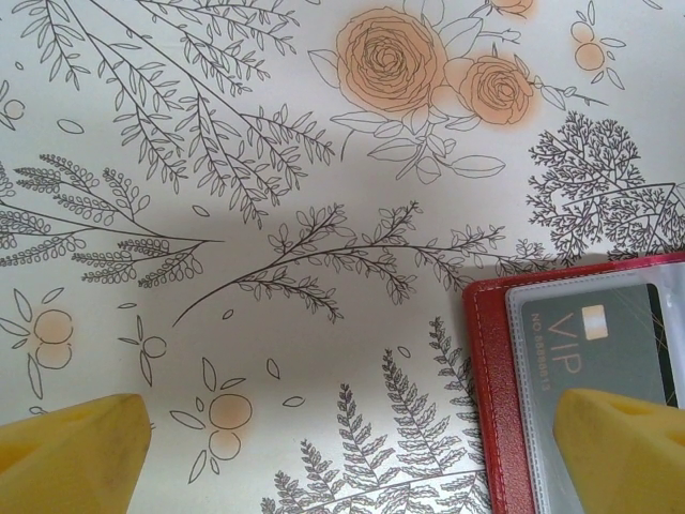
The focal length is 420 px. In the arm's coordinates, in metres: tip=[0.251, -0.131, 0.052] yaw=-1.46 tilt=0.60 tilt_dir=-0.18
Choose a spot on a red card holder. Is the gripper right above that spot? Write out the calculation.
Red card holder: at (484, 297)
Spot straight below the gripper: (329, 380)
Offset right in the picture ≈ 0.049 m
Offset up in the picture ≈ 0.026 m
Picture right, in the arm's axes = (cos(yaw), sin(yaw)) = (cos(-1.46), sin(-1.46)) = (0.111, -0.994)
Picture up, in the arm's axes = (-sin(yaw), cos(yaw)) = (0.994, 0.111)
Move = offset right × picture right + offset up × picture up = 0.049 × (0.111, -0.994) + 0.026 × (0.994, 0.111) = (0.031, -0.046) m
New position = tip + move = (0.251, -0.131) + (0.031, -0.046) = (0.282, -0.177) m
Length of the move = √(0.031² + (-0.046)²) = 0.055 m
Lined up (within 0.02 m)? 0.055 ≥ 0.02, so no
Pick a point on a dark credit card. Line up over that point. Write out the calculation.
Dark credit card: at (597, 339)
Spot straight below the gripper: (329, 380)
Offset right in the picture ≈ 0.089 m
Offset up in the picture ≈ 0.010 m
Picture right, in the arm's axes = (cos(yaw), sin(yaw)) = (cos(-1.46), sin(-1.46)) = (0.111, -0.994)
Picture up, in the arm's axes = (-sin(yaw), cos(yaw)) = (0.994, 0.111)
Move = offset right × picture right + offset up × picture up = 0.089 × (0.111, -0.994) + 0.010 × (0.994, 0.111) = (0.020, -0.087) m
New position = tip + move = (0.251, -0.131) + (0.020, -0.087) = (0.271, -0.218) m
Length of the move = √(0.020² + (-0.087)²) = 0.089 m
Lined up to begin with (within 0.02 m)? 0.089 ≥ 0.02, so no
